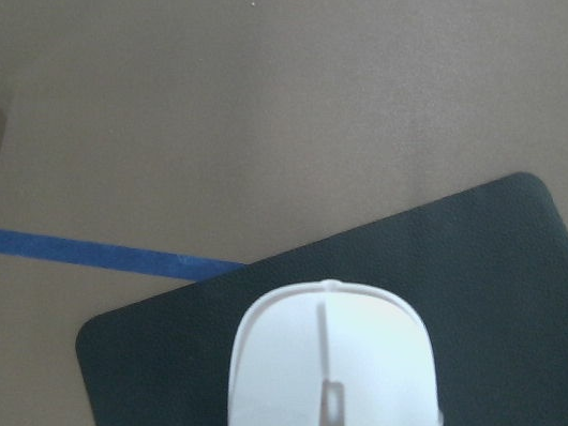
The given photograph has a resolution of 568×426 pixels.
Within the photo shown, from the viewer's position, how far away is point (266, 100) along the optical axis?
0.22 m

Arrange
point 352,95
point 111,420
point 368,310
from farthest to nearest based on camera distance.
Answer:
point 352,95 → point 111,420 → point 368,310

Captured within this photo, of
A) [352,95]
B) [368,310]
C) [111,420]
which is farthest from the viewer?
[352,95]

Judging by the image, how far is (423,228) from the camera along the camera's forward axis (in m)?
0.21

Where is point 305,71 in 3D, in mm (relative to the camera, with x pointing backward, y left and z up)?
(-227, -10, 64)

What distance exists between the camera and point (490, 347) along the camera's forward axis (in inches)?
7.90

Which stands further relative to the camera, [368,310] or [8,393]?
[8,393]

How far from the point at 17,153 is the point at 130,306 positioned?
84mm

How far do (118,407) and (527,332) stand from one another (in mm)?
168

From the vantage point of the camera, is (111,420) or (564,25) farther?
(564,25)

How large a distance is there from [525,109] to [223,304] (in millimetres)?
159

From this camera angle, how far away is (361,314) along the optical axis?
15.3 cm

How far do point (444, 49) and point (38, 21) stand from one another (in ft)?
0.61

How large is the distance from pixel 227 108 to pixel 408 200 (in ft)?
0.29

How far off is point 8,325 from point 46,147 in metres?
0.08

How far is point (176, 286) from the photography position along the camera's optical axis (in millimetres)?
205

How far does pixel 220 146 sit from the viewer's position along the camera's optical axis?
218 mm

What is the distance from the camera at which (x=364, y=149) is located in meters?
0.22

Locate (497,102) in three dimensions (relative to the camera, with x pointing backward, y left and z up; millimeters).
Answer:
(-225, -96, 50)

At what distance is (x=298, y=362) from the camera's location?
0.15m

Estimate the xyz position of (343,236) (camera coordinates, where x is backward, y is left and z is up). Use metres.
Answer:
(-0.210, -0.025, -0.010)

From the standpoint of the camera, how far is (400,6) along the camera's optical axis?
0.769 ft
